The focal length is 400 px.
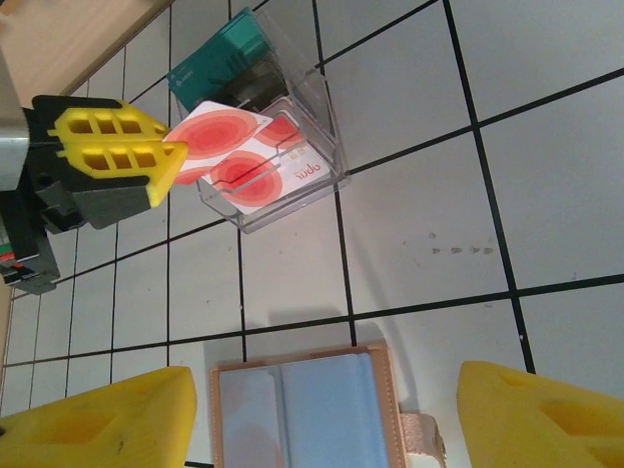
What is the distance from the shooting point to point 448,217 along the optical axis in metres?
0.233

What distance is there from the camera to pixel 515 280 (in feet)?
0.676

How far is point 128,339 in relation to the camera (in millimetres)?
407

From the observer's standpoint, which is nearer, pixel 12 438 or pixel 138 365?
pixel 12 438

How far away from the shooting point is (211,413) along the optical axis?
31.7cm

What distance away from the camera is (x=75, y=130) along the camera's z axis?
19.6cm

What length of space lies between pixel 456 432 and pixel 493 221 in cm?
11.7

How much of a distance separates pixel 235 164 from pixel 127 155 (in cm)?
9.2

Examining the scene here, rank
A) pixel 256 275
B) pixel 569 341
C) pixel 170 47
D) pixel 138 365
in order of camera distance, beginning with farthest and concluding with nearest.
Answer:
pixel 170 47 → pixel 138 365 → pixel 256 275 → pixel 569 341

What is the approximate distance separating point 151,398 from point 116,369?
0.396 meters

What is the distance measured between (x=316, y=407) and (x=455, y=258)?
129 millimetres

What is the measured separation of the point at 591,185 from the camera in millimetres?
194

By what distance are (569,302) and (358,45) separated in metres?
0.225

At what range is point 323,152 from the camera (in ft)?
0.874

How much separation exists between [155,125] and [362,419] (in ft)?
0.677

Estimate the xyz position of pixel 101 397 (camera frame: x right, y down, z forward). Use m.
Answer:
(-0.040, 0.031, 0.075)

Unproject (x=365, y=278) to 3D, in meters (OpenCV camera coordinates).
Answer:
(0.035, 0.029, 0.259)

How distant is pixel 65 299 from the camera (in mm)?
507

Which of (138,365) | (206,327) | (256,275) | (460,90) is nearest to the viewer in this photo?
(460,90)

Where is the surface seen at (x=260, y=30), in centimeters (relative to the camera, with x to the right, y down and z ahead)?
(-3.4, -13.7, 26.8)

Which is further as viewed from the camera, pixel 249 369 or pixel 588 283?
pixel 249 369

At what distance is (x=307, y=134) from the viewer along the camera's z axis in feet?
0.851

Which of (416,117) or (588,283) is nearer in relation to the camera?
(588,283)
